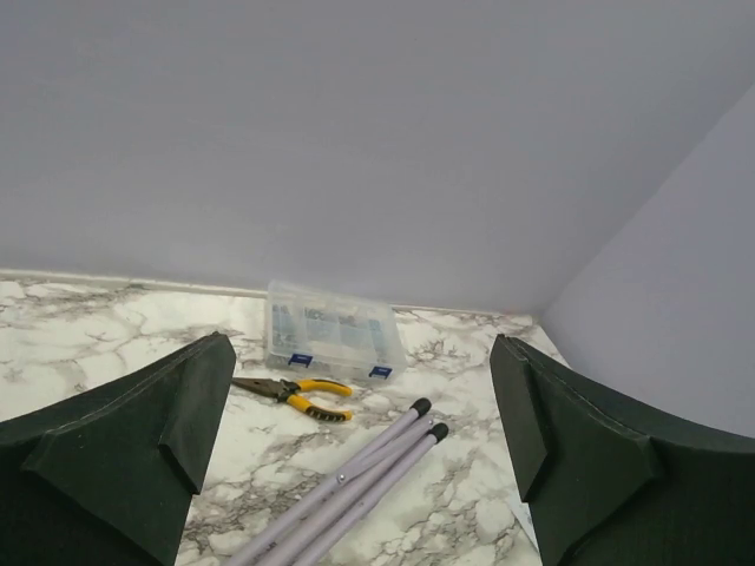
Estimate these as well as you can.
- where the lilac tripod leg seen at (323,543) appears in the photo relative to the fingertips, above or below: below
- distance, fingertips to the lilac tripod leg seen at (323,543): 348 millimeters
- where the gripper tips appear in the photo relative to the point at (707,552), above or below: above
